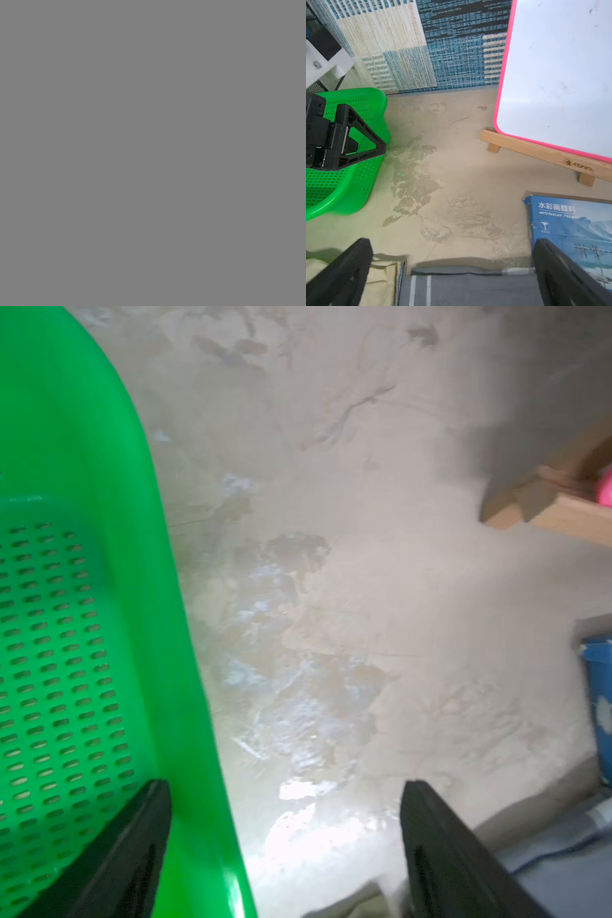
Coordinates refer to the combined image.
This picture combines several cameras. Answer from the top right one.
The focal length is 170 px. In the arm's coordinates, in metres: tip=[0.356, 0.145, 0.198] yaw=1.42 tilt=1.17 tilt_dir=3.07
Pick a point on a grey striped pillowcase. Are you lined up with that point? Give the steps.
Grey striped pillowcase: pixel (470, 289)
Where the gripper would land if lowered vertically: (476, 283)
Gap right in the image ≈ -0.009 m
Gap up in the image ≈ -0.005 m
Image right, in the arm's axes = (cos(yaw), sin(yaw)) = (cos(1.42), sin(1.42)) = (0.150, 0.989)
Image up, in the arm's axes = (-sin(yaw), cos(yaw)) = (-0.989, 0.150)
Move = gap right · image right + gap up · image up = -0.009 · (0.150, 0.989) + (-0.005) · (-0.989, 0.150) = (0.004, -0.010) m
Goal = tip + move = (0.356, 0.145) + (0.004, -0.010) = (0.360, 0.135) m
Length of the move = √(0.004² + (-0.010)²) = 0.011 m
Lined up (within 0.02 m)? 0.011 < 0.02, so yes
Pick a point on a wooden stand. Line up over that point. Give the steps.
Wooden stand: pixel (549, 156)
Where the gripper would land if lowered vertically: (476, 283)
Gap right in the image ≈ 0.125 m
Gap up in the image ≈ 0.141 m
Image right, in the arm's axes = (cos(yaw), sin(yaw)) = (cos(1.42), sin(1.42)) = (0.150, 0.989)
Image up, in the arm's axes = (-sin(yaw), cos(yaw)) = (-0.989, 0.150)
Move = gap right · image right + gap up · image up = 0.125 · (0.150, 0.989) + 0.141 · (-0.989, 0.150) = (-0.121, 0.145) m
Goal = tip + move = (0.356, 0.145) + (-0.121, 0.145) = (0.235, 0.290) m
Length of the move = √((-0.121)² + 0.145²) = 0.189 m
Lined up before the move (within 0.02 m)? 0.189 ≥ 0.02, so no
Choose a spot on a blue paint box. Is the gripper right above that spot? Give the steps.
Blue paint box: pixel (607, 239)
Where the gripper would land if lowered vertically: (476, 283)
Gap right in the image ≈ 0.171 m
Gap up in the image ≈ 0.042 m
Image right, in the arm's axes = (cos(yaw), sin(yaw)) = (cos(1.42), sin(1.42)) = (0.150, 0.989)
Image up, in the arm's axes = (-sin(yaw), cos(yaw)) = (-0.989, 0.150)
Move = gap right · image right + gap up · image up = 0.171 · (0.150, 0.989) + 0.042 · (-0.989, 0.150) = (-0.016, 0.175) m
Goal = tip + move = (0.356, 0.145) + (-0.016, 0.175) = (0.340, 0.320) m
Length of the move = √((-0.016)² + 0.175²) = 0.176 m
Lined up (within 0.02 m)? 0.176 ≥ 0.02, so no
